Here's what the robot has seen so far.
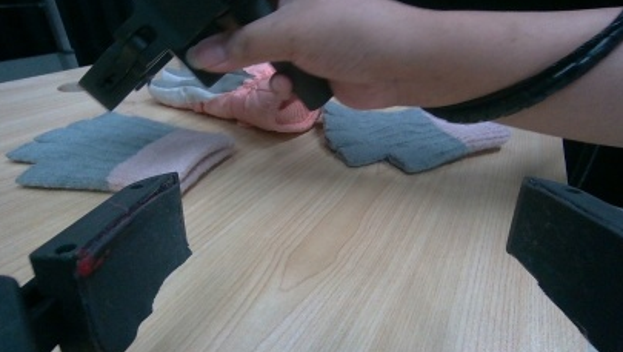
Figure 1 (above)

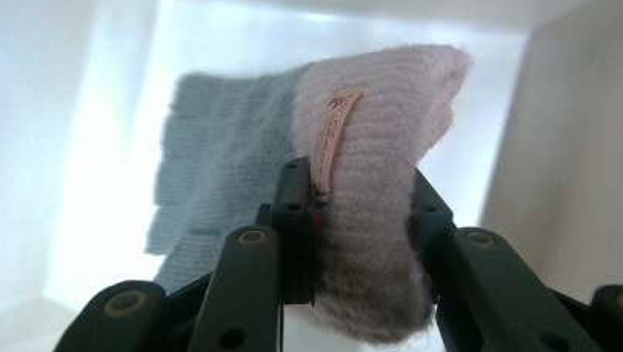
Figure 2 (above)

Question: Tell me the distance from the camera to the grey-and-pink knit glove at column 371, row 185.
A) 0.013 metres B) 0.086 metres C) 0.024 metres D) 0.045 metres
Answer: B)

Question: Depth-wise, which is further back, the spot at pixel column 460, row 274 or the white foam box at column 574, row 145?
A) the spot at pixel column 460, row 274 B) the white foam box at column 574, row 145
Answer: B)

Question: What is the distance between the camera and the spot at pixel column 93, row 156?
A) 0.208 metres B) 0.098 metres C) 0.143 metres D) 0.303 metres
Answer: A)

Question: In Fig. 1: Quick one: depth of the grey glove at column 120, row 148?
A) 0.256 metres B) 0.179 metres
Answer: A)

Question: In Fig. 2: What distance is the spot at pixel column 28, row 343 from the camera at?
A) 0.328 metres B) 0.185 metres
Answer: B)

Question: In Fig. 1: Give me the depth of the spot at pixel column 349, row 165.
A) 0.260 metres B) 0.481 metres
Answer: A)

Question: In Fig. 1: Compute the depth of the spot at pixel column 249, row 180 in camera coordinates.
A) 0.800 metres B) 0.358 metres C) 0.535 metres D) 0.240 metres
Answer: D)

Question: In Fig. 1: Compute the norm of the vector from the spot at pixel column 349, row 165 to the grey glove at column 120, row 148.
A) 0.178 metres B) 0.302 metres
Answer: A)

